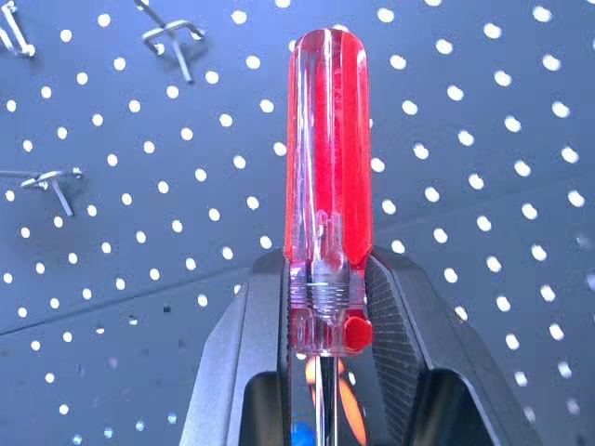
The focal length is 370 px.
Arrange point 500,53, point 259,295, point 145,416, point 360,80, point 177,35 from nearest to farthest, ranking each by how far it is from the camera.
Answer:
point 259,295 < point 360,80 < point 500,53 < point 177,35 < point 145,416

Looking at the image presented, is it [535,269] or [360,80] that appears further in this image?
[535,269]

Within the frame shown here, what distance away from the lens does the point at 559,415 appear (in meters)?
0.19

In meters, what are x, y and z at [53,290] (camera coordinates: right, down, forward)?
(-0.150, 0.039, 0.224)

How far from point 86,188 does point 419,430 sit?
0.22 m

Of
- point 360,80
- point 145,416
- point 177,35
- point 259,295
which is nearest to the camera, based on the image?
point 259,295

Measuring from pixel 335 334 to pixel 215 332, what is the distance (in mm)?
35

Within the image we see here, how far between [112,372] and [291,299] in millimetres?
187

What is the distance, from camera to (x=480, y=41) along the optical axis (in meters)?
0.18

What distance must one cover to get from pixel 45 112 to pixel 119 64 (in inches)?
2.16

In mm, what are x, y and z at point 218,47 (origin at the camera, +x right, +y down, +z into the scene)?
(-42, -97, 197)

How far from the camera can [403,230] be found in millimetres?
190

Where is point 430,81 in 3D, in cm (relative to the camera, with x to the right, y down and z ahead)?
(6.7, -7.3, 18.4)

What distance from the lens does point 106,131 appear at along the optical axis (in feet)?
0.69

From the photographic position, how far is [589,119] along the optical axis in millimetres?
173

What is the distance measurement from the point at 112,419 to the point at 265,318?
0.738 feet

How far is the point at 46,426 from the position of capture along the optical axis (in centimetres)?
23.8

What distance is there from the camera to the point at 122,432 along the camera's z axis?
23.3cm

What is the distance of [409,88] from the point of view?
0.608 feet

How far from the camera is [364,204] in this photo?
101 millimetres

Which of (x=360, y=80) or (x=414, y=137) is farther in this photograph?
(x=414, y=137)

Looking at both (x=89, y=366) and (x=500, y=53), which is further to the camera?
(x=89, y=366)

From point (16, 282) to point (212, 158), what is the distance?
0.15 meters
